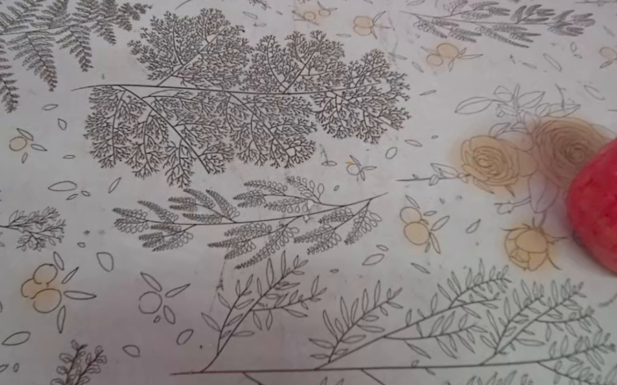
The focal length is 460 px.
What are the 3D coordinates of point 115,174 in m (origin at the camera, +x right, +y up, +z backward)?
(-0.083, 0.008, -0.195)

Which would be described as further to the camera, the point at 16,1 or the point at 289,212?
the point at 16,1

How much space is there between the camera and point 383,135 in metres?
0.212

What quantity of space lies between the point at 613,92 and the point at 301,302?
186 millimetres

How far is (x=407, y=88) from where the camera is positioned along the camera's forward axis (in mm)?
226

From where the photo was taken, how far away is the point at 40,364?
159 millimetres

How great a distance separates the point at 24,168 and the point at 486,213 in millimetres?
196

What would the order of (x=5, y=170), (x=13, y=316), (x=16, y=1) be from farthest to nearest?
(x=16, y=1) > (x=5, y=170) > (x=13, y=316)

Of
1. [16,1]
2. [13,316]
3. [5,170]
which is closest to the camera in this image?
[13,316]

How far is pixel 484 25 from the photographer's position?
0.252 m

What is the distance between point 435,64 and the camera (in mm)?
236

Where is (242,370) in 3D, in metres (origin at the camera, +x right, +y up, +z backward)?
(-0.023, -0.055, -0.162)

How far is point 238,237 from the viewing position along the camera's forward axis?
184mm

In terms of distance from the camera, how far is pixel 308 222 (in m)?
0.189

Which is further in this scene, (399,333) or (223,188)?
(223,188)

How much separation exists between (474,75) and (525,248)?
0.088 meters

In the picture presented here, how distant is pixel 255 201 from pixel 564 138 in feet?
0.476

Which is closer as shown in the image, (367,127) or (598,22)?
(367,127)

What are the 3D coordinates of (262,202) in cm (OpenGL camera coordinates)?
(-1.9, -0.3, -19.2)

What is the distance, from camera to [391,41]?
24.1 centimetres

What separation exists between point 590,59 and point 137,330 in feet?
0.818

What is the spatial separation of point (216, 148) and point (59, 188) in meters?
0.066

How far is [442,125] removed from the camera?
0.709 feet
